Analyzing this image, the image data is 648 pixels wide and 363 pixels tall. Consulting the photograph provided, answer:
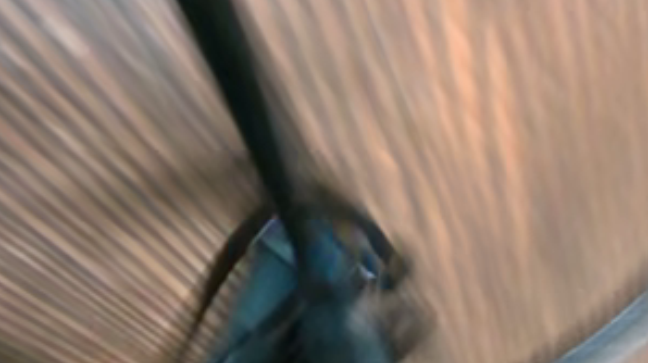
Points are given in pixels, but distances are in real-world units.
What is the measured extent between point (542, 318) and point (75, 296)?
9.13 inches

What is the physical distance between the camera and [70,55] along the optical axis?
130mm

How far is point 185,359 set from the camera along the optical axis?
19.6 cm

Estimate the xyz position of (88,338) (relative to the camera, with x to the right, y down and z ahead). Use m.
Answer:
(-0.057, 0.038, 0.172)

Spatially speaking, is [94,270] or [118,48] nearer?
[118,48]

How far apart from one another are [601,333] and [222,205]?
0.965 ft

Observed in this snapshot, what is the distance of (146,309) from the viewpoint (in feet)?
0.581

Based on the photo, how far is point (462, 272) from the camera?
255 mm

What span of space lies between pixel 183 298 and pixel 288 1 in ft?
0.261

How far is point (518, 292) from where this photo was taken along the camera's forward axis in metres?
0.292

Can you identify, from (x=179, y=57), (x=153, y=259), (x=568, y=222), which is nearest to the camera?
(x=179, y=57)

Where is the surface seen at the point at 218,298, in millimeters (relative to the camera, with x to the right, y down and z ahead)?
(-28, 32, 189)

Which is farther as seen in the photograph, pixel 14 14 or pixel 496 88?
pixel 496 88

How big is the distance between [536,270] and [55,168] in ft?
0.681

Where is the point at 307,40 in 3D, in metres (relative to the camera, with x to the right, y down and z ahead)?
(-0.003, -0.030, 0.157)

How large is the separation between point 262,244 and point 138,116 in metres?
0.055

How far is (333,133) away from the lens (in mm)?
178

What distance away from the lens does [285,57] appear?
0.157 m

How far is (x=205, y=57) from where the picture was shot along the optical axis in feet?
0.477

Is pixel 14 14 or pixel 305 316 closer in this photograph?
pixel 14 14

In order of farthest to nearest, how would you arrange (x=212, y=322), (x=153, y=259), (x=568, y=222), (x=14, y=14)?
(x=568, y=222)
(x=212, y=322)
(x=153, y=259)
(x=14, y=14)

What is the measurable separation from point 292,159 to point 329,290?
0.053 m

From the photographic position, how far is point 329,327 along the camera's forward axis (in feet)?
0.726
